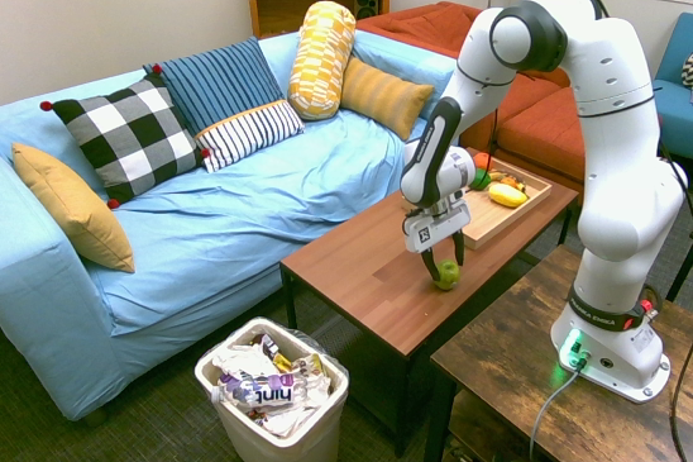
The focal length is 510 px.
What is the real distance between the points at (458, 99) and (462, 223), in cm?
40.7
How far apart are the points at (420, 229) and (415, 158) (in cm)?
21.2
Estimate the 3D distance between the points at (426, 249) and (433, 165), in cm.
27.4
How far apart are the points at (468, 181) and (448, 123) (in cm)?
19.9
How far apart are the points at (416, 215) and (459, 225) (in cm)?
13.4
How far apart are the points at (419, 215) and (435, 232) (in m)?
0.06
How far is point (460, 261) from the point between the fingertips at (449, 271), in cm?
4.1
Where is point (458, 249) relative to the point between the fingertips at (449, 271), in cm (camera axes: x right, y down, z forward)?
2.3, -5.4, 0.5
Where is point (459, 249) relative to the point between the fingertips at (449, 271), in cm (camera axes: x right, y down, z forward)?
2.6, -5.4, 0.2
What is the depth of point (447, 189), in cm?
106.2
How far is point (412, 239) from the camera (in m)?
1.17
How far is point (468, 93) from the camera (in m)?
0.93
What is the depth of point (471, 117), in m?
0.95
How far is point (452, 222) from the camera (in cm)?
124.1
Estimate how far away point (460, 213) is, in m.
1.26
